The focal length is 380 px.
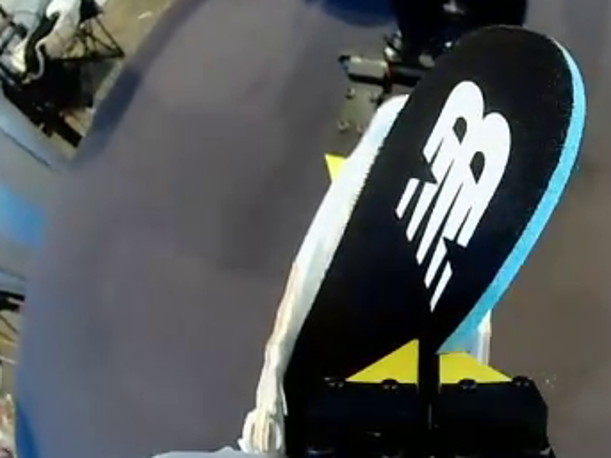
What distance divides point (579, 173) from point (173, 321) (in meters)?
0.320

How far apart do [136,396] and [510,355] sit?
28.2cm

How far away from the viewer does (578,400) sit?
167mm

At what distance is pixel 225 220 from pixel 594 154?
0.282m

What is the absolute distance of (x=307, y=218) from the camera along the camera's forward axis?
26.3 cm

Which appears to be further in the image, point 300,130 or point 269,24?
point 269,24

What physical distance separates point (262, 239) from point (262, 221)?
1.3 cm

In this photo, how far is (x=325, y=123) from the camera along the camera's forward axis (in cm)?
28.5

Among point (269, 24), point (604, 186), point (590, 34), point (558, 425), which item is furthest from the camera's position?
point (269, 24)

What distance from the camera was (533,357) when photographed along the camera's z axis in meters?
0.186

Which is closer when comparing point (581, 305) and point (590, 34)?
point (581, 305)

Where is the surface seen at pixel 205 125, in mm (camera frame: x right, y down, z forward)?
(-95, -89, 325)

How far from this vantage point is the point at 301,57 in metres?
0.319

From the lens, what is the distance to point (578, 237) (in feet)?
0.647

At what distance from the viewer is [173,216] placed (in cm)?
30.4

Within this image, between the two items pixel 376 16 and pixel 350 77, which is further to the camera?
pixel 376 16

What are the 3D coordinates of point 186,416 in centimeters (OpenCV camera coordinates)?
(-9.9, 13.5, 24.8)

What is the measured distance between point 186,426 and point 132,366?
0.068m

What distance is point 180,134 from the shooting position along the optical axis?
1.092ft

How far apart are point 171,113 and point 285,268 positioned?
8.12 inches

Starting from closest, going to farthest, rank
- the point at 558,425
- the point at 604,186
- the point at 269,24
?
the point at 558,425 < the point at 604,186 < the point at 269,24

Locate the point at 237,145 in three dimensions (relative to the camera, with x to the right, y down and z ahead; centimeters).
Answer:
(-5.9, -6.7, 30.5)

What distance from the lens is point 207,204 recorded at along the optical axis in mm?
295
